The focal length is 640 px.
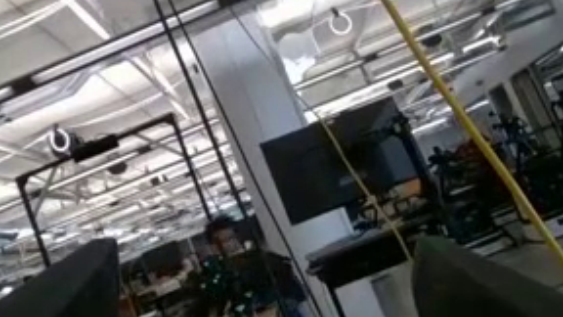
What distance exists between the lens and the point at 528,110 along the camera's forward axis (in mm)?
5355

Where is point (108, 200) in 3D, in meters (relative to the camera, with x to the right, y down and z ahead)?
(-1.308, 0.316, 4.639)

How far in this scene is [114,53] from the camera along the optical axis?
3462mm

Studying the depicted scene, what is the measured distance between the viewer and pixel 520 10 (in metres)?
5.465

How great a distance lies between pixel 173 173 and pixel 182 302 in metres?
2.137

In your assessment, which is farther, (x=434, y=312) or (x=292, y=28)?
(x=292, y=28)

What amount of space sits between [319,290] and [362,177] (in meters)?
0.605

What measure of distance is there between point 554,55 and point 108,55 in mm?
3702

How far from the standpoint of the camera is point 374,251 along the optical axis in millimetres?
2570

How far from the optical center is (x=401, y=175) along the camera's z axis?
2591 mm

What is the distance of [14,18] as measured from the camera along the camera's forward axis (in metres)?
3.898

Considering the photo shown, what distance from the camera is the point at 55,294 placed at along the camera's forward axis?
0.077 metres

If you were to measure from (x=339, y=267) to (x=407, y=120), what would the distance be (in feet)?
2.134

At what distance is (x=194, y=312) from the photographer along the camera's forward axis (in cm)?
267.4

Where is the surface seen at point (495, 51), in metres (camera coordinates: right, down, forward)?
(1.721, -0.873, 5.419)

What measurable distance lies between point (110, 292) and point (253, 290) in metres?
2.682

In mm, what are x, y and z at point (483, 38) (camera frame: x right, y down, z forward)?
(1636, -991, 5441)

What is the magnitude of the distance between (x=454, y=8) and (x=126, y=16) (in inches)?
109.57

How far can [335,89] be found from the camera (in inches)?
204.50
